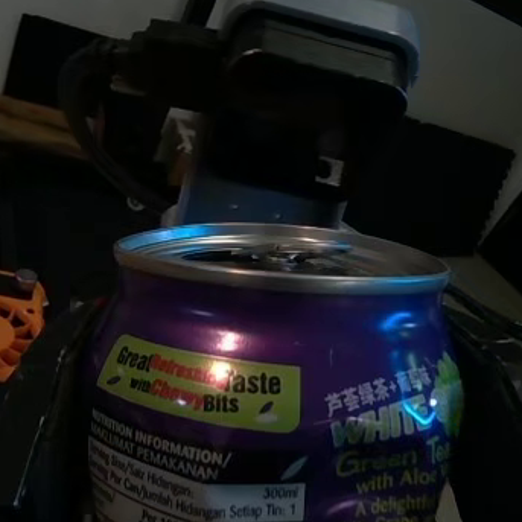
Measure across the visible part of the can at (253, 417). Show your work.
Real span ~ 4.6 cm
Edge pixels: (90, 417), (458, 417)
Apparent span = 458 - 90 = 368 px
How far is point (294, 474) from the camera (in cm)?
6.5
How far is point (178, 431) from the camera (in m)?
0.066
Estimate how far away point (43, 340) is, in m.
0.082
